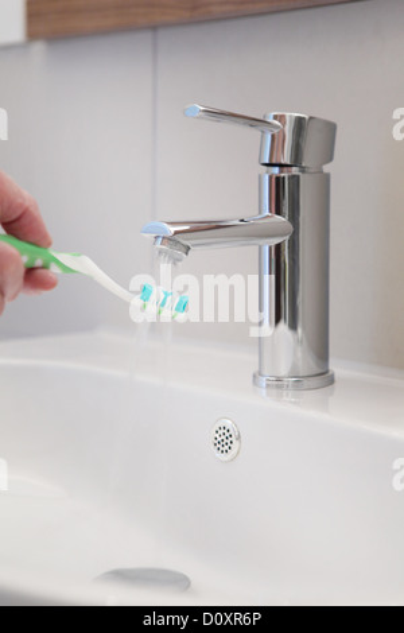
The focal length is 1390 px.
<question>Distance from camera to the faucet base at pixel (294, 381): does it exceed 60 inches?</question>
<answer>nope</answer>
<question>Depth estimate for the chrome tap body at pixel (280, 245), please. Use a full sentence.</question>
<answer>The chrome tap body at pixel (280, 245) has a depth from the camera of 33.3 inches.</answer>
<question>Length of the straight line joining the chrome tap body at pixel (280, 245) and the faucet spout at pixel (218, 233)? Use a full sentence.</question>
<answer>The segment joining the chrome tap body at pixel (280, 245) and the faucet spout at pixel (218, 233) has a length of 2.3 inches.</answer>
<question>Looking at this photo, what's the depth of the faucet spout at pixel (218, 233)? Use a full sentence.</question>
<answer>The camera depth at the faucet spout at pixel (218, 233) is 31.6 inches.</answer>
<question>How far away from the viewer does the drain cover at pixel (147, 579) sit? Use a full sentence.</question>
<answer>The camera depth at the drain cover at pixel (147, 579) is 31.4 inches.</answer>
